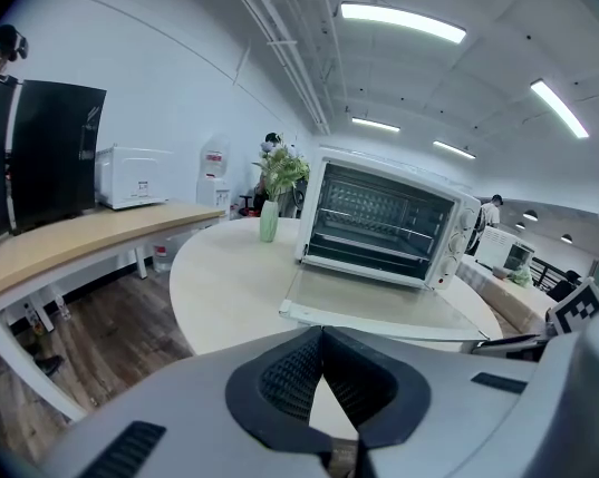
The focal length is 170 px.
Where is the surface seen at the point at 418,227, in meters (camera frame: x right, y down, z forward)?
(0.357, -0.037, 0.432)

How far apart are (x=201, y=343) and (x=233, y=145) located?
284.1 cm

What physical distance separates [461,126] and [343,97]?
154.21 inches

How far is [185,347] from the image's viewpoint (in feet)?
0.59

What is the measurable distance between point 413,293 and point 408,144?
6.31 m

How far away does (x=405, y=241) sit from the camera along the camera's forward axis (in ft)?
1.63

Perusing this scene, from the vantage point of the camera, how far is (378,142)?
191.46 inches

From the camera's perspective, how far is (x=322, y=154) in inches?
12.96

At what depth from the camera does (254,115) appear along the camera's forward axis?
2557 millimetres

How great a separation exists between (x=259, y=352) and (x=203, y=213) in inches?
32.72

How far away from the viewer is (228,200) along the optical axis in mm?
2307

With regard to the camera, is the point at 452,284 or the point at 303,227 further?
the point at 452,284

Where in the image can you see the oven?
[380, 225]

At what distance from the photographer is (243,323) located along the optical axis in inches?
9.18

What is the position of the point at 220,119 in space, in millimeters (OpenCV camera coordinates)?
(-1106, -1605, 1962)

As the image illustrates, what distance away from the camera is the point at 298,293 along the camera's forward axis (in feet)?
1.06

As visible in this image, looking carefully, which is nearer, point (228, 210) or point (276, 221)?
point (276, 221)

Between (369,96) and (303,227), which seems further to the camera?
(369,96)
